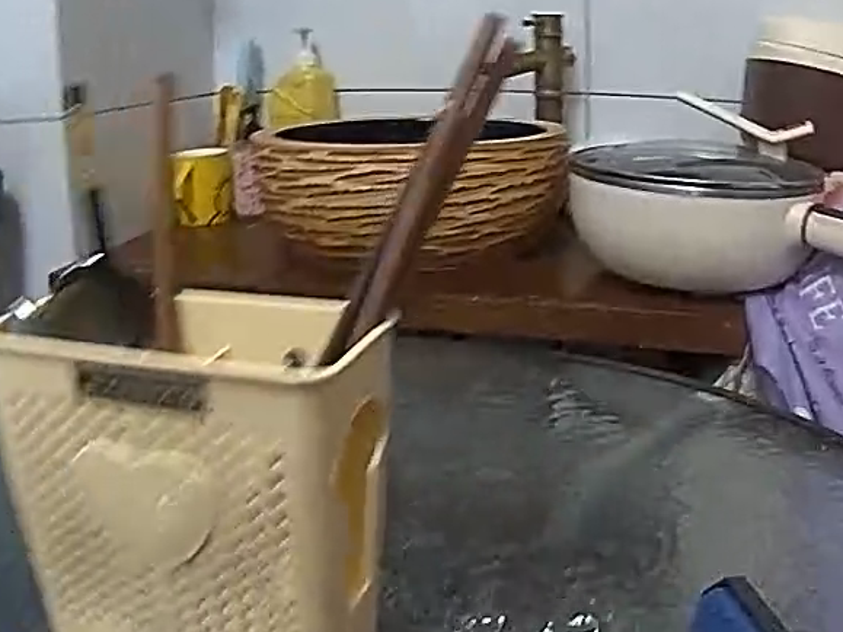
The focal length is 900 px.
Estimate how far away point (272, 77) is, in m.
1.380
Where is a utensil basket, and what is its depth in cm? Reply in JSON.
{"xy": [201, 494], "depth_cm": 28.8}
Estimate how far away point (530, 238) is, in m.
1.011
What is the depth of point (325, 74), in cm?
130.5
